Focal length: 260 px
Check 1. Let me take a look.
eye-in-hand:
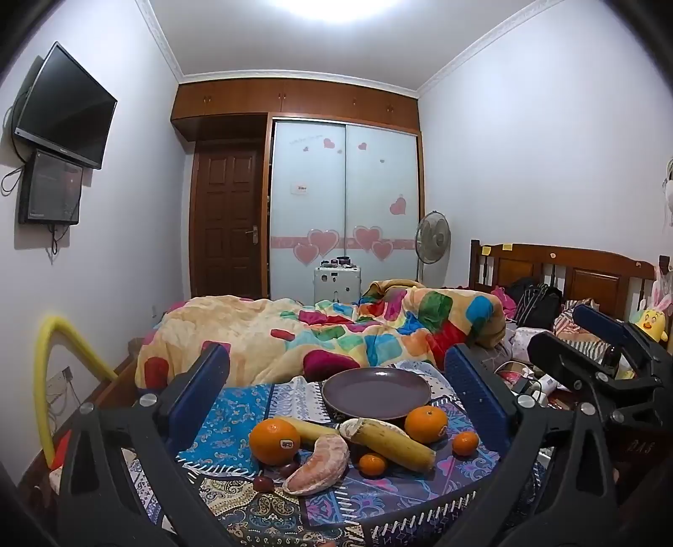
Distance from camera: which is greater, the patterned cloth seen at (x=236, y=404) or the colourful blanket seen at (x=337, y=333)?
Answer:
the colourful blanket
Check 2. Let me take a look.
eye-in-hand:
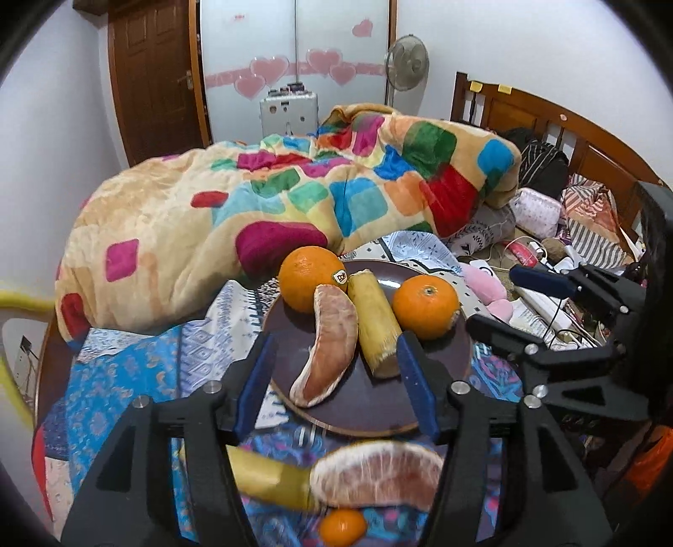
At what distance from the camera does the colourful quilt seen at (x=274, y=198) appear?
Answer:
523 mm
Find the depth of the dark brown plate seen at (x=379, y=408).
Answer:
183 mm
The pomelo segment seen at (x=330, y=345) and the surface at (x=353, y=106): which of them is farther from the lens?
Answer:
the surface at (x=353, y=106)
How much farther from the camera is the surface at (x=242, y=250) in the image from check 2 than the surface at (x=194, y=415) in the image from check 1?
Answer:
308 mm
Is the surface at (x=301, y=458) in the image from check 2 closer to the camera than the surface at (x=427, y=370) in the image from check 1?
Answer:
yes
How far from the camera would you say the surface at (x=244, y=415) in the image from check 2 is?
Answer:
68 mm
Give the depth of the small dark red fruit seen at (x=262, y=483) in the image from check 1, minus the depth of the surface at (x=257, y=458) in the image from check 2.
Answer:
64 mm
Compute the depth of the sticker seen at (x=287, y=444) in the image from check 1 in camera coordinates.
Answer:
252 mm
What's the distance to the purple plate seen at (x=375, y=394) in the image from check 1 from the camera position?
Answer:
434 mm
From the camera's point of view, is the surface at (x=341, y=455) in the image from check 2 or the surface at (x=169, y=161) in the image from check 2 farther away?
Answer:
the surface at (x=169, y=161) in the image from check 2
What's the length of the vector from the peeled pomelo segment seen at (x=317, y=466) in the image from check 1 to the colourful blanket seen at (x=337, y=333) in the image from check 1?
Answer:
643 mm
